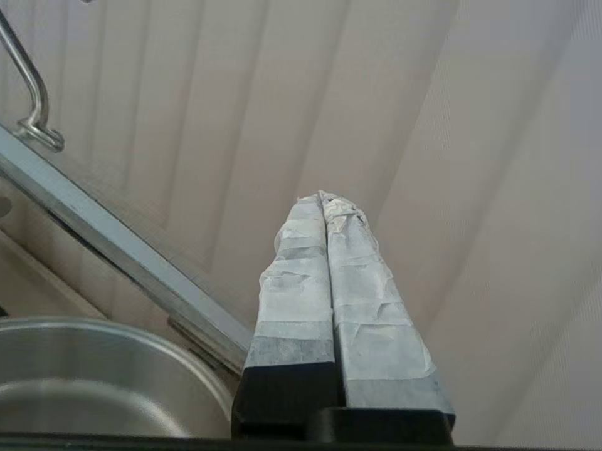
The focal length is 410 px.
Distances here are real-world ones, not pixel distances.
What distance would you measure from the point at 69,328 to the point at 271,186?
0.24 metres

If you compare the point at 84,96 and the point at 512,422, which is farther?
the point at 84,96

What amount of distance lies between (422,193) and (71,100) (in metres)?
0.45

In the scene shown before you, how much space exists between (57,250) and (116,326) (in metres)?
0.27

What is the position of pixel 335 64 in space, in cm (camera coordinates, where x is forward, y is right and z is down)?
(30.8, 2.6, -12.4)

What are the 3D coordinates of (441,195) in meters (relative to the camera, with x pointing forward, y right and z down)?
(0.285, 0.099, -0.021)

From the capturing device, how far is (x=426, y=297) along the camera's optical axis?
30.5cm

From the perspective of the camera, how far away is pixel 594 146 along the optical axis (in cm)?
23.7

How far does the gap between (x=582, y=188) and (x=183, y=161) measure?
0.34 metres

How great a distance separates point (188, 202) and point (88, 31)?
236 millimetres

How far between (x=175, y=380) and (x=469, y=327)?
27.7 cm

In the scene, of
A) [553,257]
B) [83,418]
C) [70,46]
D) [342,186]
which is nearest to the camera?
[553,257]

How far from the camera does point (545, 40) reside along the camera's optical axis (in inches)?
9.45

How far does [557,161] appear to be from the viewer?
0.25 metres

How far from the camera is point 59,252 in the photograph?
1.927 ft

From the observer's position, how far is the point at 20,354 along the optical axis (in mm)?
375

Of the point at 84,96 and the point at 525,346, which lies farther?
the point at 84,96

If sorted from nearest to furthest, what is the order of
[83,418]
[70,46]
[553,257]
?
[553,257], [83,418], [70,46]

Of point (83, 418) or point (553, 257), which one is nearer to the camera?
point (553, 257)

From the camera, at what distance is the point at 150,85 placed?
417 mm

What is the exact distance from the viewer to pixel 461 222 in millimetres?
282

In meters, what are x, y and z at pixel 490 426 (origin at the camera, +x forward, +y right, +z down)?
(0.297, 0.141, 0.150)

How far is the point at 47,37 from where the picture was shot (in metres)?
0.49
